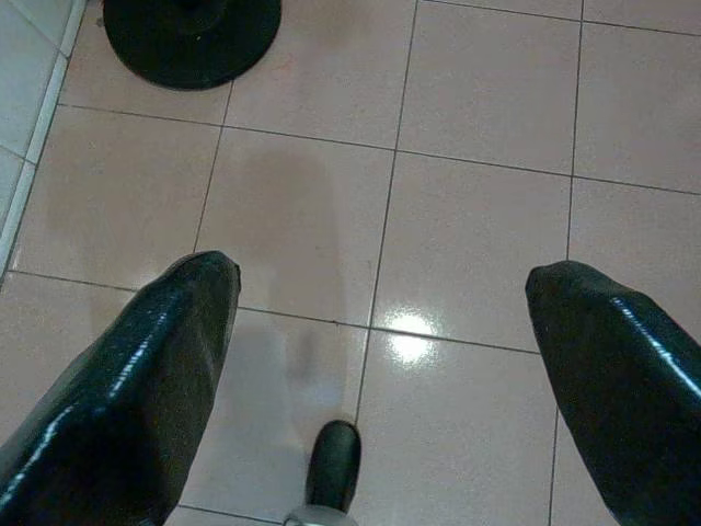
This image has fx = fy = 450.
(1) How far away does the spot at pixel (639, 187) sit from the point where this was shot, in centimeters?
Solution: Approximately 73.5 cm.
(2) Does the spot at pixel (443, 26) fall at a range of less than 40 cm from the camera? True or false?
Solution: False.
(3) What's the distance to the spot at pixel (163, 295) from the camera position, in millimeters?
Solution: Approximately 70 mm.
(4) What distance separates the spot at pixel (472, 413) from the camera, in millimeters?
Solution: Approximately 657 mm.
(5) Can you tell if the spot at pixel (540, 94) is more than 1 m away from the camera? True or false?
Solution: False.
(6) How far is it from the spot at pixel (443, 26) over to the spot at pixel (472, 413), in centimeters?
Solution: Approximately 64.8 cm.
